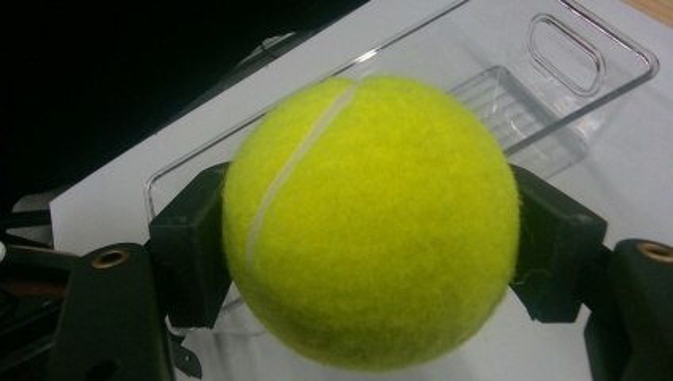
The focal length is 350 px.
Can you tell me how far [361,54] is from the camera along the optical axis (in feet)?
1.02

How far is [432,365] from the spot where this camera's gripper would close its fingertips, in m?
0.13

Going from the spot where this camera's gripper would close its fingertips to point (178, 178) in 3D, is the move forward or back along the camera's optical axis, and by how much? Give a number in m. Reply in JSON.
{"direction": "forward", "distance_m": 0.106}

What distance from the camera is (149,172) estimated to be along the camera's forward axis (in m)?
0.32

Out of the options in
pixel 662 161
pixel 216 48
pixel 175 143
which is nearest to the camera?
pixel 662 161

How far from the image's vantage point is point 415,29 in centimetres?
20.2

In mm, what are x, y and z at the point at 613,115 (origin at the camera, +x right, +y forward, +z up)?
(152, 188, 41)

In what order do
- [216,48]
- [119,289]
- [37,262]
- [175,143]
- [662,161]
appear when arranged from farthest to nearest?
[216,48] → [175,143] → [662,161] → [37,262] → [119,289]

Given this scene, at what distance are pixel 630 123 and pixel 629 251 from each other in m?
0.21

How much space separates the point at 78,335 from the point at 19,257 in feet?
0.48

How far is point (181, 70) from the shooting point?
3.722 feet

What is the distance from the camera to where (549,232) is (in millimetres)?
76

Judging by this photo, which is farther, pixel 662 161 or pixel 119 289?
pixel 662 161

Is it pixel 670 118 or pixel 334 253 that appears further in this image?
pixel 670 118

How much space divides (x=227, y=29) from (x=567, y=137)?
1143 mm

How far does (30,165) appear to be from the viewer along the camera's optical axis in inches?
44.24

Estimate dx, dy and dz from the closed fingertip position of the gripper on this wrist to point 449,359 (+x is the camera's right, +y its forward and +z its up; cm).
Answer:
(5.5, 8.0, -8.8)

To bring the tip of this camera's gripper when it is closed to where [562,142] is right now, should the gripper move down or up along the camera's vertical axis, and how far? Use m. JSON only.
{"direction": "up", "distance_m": 0.038}

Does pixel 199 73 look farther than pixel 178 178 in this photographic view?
Yes

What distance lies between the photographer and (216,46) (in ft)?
3.75

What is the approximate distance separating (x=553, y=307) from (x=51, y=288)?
20.1 centimetres

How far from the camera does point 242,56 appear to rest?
1.22 m

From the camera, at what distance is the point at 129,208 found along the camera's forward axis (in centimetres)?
30.4

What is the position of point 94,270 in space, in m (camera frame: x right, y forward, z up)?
(-0.048, 0.067, -0.016)

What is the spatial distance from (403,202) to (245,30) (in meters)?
1.26

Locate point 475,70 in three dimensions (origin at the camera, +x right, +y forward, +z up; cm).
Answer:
(10.8, 26.5, 9.2)
